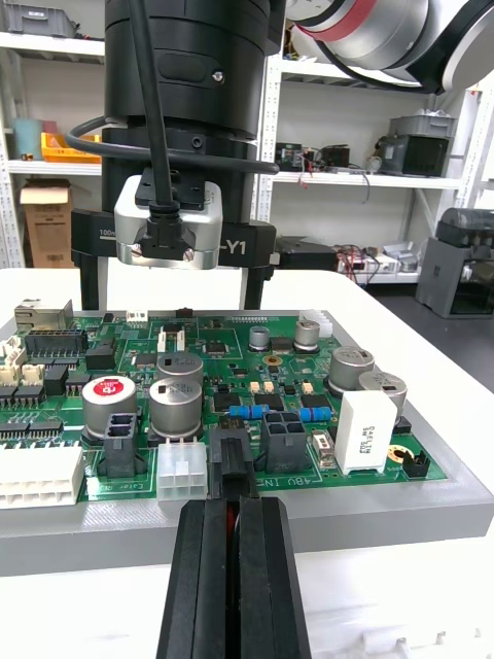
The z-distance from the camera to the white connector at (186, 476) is 11.7 centimetres.
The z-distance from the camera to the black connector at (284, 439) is 13.0 centimetres.
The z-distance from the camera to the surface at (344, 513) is 11.8 centimetres.
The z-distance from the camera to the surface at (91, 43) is 203.3 centimetres.
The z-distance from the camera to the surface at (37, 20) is 196.9 centimetres.
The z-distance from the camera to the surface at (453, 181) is 271.4 centimetres.
